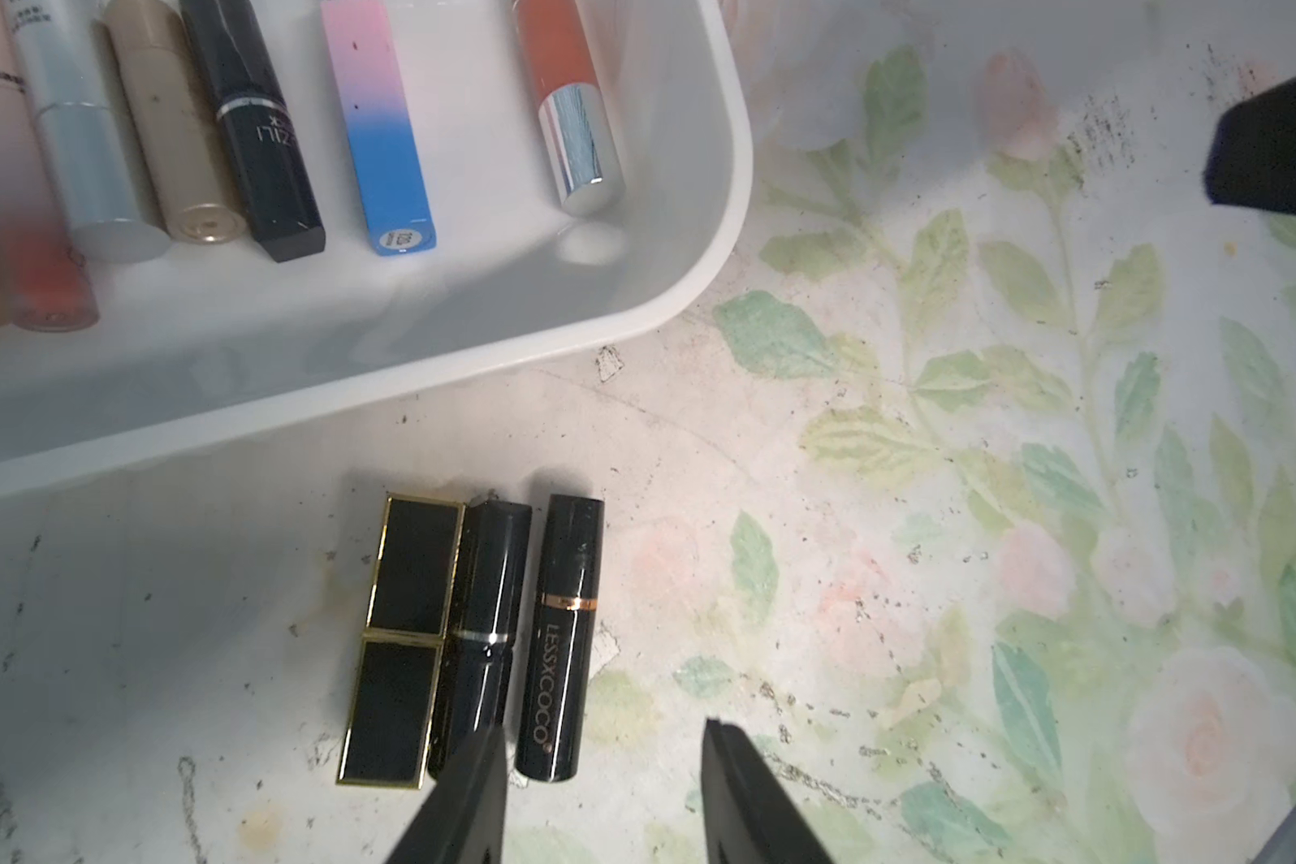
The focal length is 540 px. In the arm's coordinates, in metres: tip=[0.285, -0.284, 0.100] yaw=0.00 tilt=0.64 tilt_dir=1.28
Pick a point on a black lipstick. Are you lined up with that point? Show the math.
Black lipstick: pixel (493, 548)
Spot straight below the gripper: (553, 641)
Error right in the image ≈ -0.019 m
Error up in the image ≈ 0.026 m
Image right, in the arm's axes = (cos(yaw), sin(yaw)) = (cos(0.00), sin(0.00)) = (1.000, 0.000)
Image up, in the arm's axes = (-sin(yaw), cos(yaw)) = (0.000, 1.000)
Move = error right × image right + error up × image up = -0.019 × (1.000, 0.000) + 0.026 × (0.000, 1.000) = (-0.019, 0.026) m
Target = tip + move = (0.285, -0.284) + (-0.019, 0.026) = (0.266, -0.258) m
Distance to move = √((-0.019)² + 0.026²) = 0.032 m
Lined up (within 0.02 m)? 0.032 ≥ 0.02, so no
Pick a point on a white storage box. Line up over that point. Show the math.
White storage box: pixel (227, 345)
Spot straight below the gripper: (553, 641)
Error right in the image ≈ -0.101 m
Error up in the image ≈ 0.084 m
Image right, in the arm's axes = (cos(yaw), sin(yaw)) = (cos(0.00), sin(0.00)) = (1.000, 0.000)
Image up, in the arm's axes = (-sin(yaw), cos(yaw)) = (0.000, 1.000)
Move = error right × image right + error up × image up = -0.101 × (1.000, 0.000) + 0.084 × (0.000, 1.000) = (-0.101, 0.084) m
Target = tip + move = (0.285, -0.284) + (-0.101, 0.084) = (0.184, -0.200) m
Distance to move = √((-0.101)² + 0.084²) = 0.131 m
Already lined up (within 0.02 m)? 0.131 ≥ 0.02, so no
